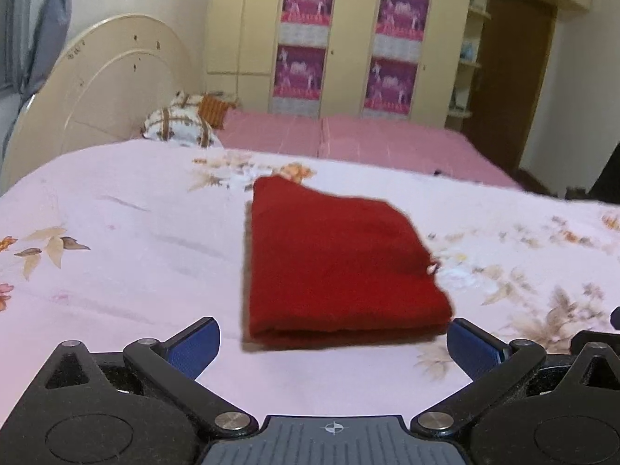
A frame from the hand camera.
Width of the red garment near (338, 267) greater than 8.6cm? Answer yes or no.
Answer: Yes
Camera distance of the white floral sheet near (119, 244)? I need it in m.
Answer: About 0.399m from the camera.
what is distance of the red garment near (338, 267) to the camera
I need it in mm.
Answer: Around 371mm.
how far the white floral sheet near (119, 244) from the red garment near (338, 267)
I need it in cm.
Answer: Straight line: 29.2cm.
